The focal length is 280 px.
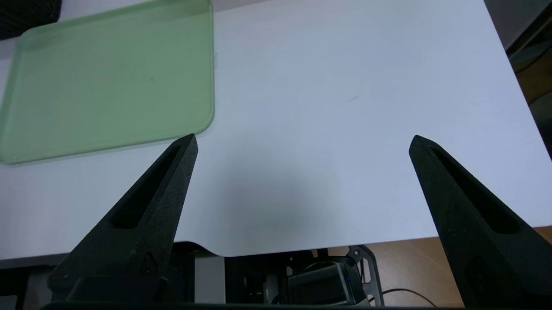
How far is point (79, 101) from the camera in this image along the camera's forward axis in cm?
45.5

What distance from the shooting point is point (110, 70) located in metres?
0.46

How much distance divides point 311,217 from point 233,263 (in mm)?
115

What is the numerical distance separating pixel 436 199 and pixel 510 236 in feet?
0.09

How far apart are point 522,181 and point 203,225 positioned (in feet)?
1.26

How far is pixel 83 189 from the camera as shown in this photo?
1.337 feet

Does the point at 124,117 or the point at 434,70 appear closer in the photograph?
the point at 434,70

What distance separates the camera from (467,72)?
36.6cm

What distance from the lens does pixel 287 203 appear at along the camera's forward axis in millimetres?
353

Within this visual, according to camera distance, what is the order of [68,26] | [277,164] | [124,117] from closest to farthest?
1. [277,164]
2. [124,117]
3. [68,26]

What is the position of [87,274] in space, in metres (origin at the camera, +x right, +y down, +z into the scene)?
(-0.042, 0.026, 0.060)

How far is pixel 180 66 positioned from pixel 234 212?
0.828 feet

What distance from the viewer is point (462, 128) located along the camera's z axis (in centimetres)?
34.6

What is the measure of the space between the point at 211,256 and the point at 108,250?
0.32 metres

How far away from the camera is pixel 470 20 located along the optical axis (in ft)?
1.27

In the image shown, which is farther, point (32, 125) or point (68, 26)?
point (68, 26)

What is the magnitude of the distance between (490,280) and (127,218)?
9.8 cm

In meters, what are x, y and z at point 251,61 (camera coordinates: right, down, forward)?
(-0.041, -0.146, 0.427)

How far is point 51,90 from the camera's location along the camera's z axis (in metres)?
0.47

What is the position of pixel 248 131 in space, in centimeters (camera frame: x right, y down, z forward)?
(-4.2, -3.6, 39.2)

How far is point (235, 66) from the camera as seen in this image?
1.404ft

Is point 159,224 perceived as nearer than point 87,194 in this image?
Yes

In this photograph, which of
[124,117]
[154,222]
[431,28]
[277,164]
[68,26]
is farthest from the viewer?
[68,26]
